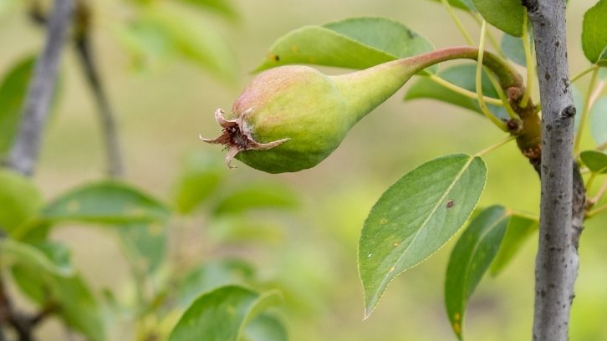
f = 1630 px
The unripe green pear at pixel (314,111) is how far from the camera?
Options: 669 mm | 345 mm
345 mm

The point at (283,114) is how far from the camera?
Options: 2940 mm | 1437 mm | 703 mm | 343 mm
343 mm

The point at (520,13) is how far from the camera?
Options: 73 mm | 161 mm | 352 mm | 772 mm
352 mm

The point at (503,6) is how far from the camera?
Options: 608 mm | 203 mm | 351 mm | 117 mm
351 mm

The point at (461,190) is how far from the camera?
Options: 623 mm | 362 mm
362 mm

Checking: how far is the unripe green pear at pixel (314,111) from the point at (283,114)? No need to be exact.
7 mm

